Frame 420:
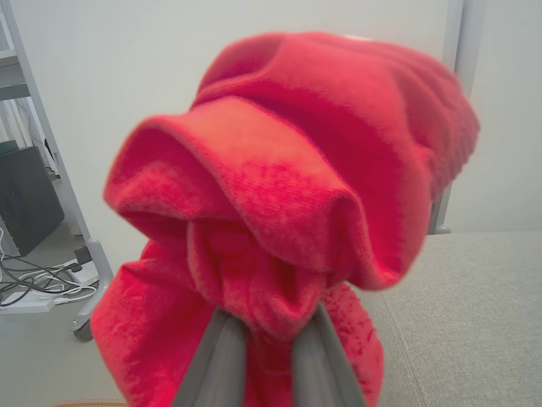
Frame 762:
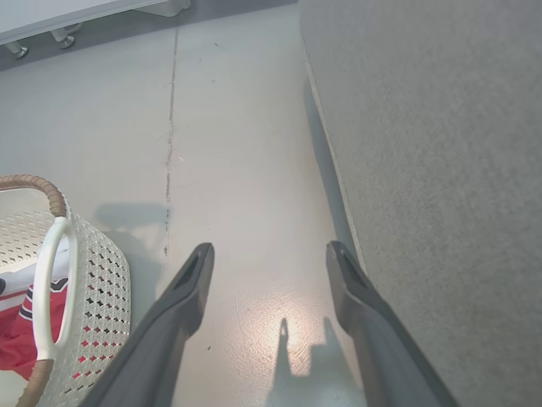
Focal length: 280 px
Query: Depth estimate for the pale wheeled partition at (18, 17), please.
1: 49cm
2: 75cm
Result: 1
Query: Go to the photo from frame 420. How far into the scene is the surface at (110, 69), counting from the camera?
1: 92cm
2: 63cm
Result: 2
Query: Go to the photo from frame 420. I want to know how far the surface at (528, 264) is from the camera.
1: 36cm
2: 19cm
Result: 1
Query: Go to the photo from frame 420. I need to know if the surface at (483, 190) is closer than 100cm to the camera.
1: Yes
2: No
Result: 1
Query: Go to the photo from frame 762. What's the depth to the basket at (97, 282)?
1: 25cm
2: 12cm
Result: 1
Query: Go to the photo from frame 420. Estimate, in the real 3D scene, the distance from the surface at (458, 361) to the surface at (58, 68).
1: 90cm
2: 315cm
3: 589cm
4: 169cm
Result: 1
